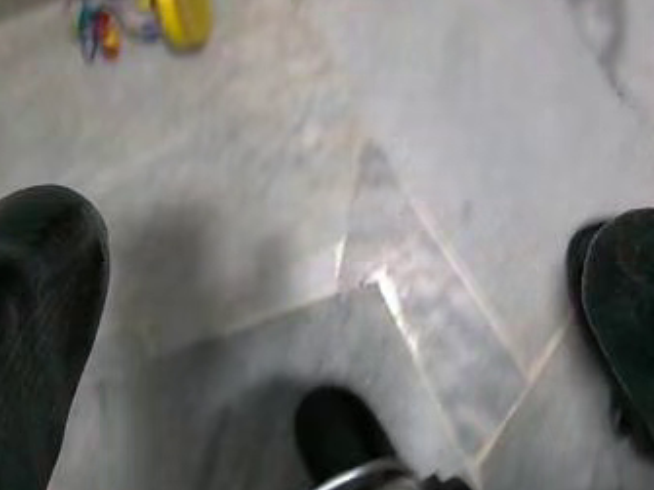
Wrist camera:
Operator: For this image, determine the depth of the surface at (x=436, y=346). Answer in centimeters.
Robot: ~65.8cm.
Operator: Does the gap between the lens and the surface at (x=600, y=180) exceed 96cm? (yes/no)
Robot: No.
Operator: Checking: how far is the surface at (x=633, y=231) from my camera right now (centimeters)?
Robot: ~9.6cm.
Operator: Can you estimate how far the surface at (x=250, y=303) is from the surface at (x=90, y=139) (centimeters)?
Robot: ~19.2cm.
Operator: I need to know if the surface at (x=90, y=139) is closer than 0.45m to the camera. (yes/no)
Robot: No.
